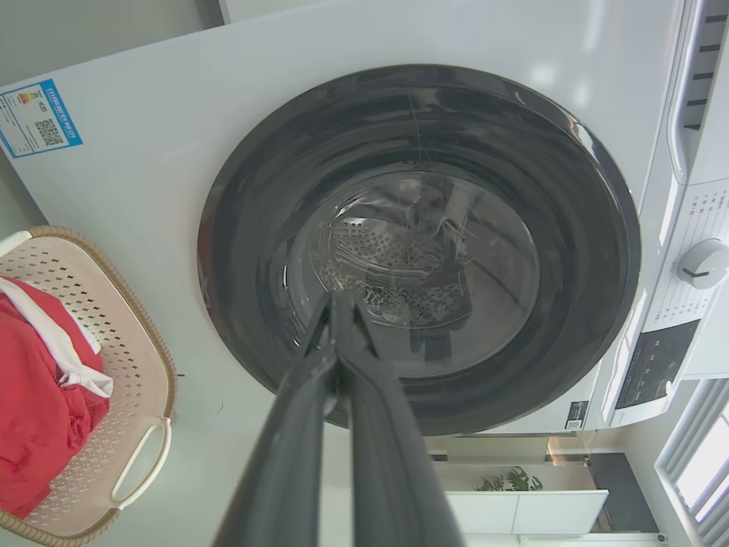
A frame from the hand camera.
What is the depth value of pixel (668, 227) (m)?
Close to 0.428 meters.

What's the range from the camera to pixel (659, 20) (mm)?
The camera is 314 millimeters from pixel (659, 20).

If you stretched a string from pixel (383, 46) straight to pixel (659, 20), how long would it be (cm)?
The distance is about 22.6 centimeters.

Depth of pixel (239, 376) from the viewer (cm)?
Roughly 55.2 centimeters from the viewpoint.

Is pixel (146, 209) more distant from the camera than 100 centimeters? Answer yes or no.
No.

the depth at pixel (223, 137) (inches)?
Around 14.9 inches.

